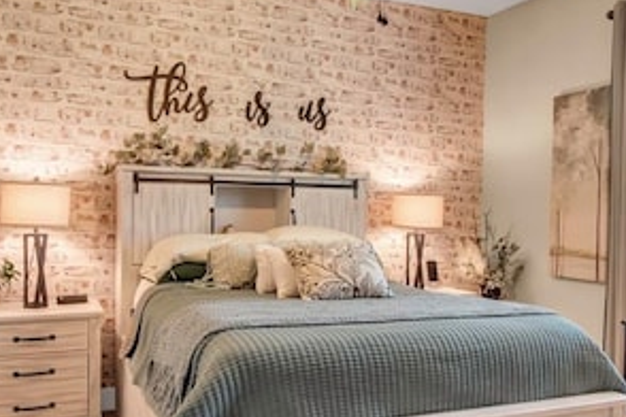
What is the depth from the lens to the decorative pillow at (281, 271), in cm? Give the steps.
Edges: (269, 244), (287, 298)
Physical span across the view: about 28.2 cm
Span in pixels = sqrt((287 - 269)^2 + (298 - 244)^2) = 57 px
Focal length: about 620 px
Distance = focal length * physical span / span in pixels = 620 * 28.2 / 57 = 306.7 cm
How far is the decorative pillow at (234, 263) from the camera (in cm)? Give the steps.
Edges: (231, 238), (231, 289)
Physical span across the view: about 27.6 cm
Span in pixels = 289 - 238 = 51 px
Distance = focal length * physical span / span in pixels = 620 * 27.6 / 51 = 335.5 cm
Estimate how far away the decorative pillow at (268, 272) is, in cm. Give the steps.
Edges: (267, 244), (266, 294)
Physical span across the view: about 26.0 cm
Span in pixels = sqrt((267 - 266)^2 + (294 - 244)^2) = 50 px
Distance = focal length * physical span / span in pixels = 620 * 26.0 / 50 = 322.4 cm
